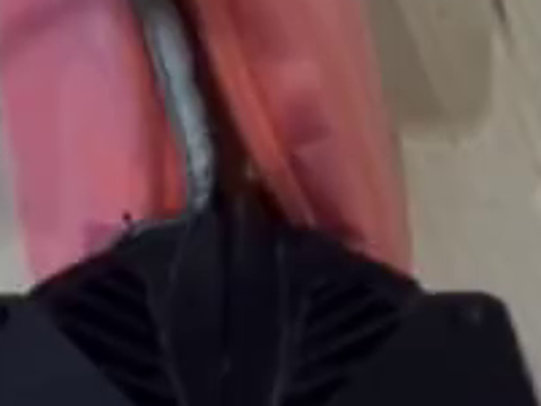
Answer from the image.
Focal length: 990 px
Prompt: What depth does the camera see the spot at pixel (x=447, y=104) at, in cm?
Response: Approx. 26.9 cm.

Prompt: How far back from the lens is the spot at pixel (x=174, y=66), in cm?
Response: Approx. 19.6 cm.

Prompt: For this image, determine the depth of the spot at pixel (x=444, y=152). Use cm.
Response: Approx. 27.2 cm.

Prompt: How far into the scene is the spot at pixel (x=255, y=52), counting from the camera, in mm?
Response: Approx. 196 mm.

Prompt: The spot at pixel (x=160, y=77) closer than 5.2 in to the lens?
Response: Nope.

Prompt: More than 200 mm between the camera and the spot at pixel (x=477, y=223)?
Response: Yep.

